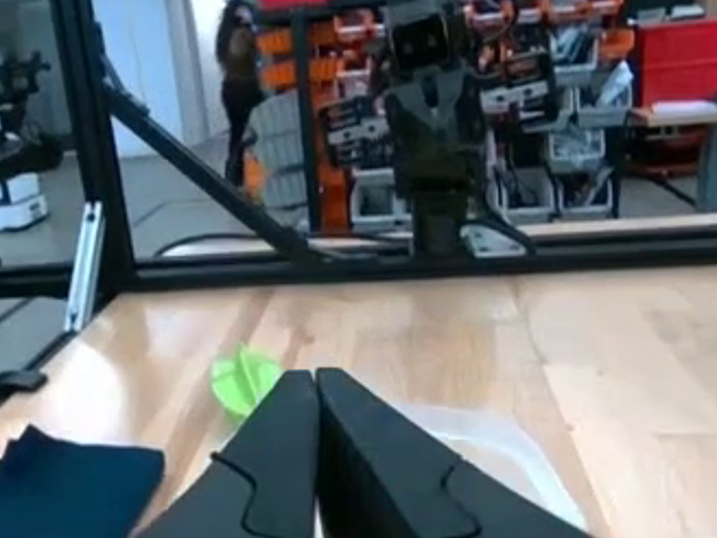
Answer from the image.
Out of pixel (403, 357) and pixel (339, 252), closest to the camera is pixel (403, 357).
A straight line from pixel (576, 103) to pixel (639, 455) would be 194 centimeters long.
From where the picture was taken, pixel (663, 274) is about 71 centimeters away.
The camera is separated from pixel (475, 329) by 62 centimeters.
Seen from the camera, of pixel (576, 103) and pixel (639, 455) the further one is pixel (576, 103).
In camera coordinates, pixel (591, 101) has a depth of 223 centimeters.
